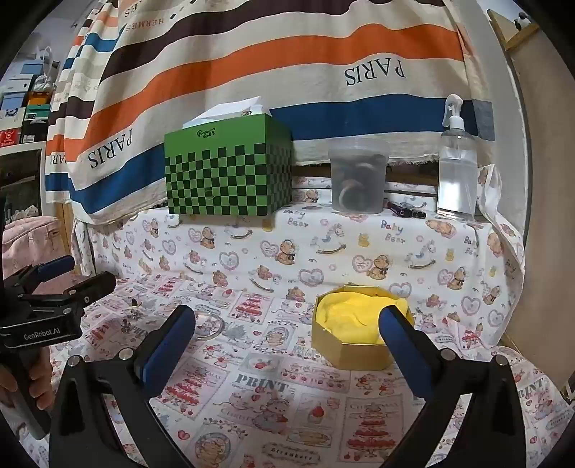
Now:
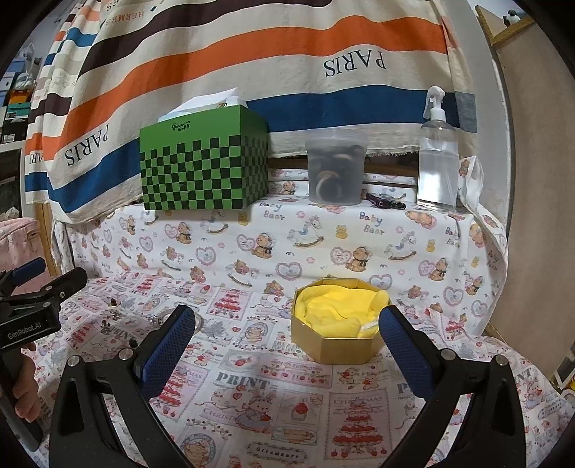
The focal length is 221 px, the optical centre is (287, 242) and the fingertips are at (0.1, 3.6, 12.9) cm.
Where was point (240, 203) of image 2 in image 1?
[264, 210]
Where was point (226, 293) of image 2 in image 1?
[248, 297]
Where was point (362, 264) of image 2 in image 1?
[382, 272]
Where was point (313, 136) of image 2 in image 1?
[336, 145]
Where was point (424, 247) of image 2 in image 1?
[443, 256]
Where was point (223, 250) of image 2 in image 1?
[246, 255]
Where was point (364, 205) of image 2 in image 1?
[386, 214]
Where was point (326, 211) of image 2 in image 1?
[349, 219]
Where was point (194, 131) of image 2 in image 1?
[219, 138]
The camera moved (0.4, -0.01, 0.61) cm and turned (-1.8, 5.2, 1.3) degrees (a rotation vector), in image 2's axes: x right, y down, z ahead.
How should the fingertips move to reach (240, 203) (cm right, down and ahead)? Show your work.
Same point in image 1: (264, 210)
Lens distortion: small
Corrected for the turn = (264, 210) rotated by (1.8, -5.2, -1.3) degrees = (242, 203)
Disparity in x = 242 - 240 = 2 px, too small to triangulate
Depth ≈ 26.7 cm
Right of the camera ≈ -5.9 cm
Down from the camera ≈ -4.8 cm
From the fingertips = (right, down, depth) - fingertips = (-5.9, -4.8, 26.7) - (0.1, 3.6, 12.9) = (-6.0, -8.4, 13.8) cm
Between the fingers? no
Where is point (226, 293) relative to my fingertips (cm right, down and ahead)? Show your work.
Same point in image 1: (248, 297)
Lens distortion: small
Corrected for the turn = (248, 297) rotated by (1.8, -5.2, -1.3) degrees = (229, 292)
Disparity in x = 229 - 226 = 3 px, too small to triangulate
Depth ≈ 32.0 cm
Right of the camera ≈ -9.2 cm
Down from the camera ≈ 7.7 cm
From the fingertips = (right, down, depth) - fingertips = (-9.2, 7.7, 32.0) - (0.1, 3.6, 12.9) = (-9.3, 4.1, 19.1) cm
Between the fingers? no
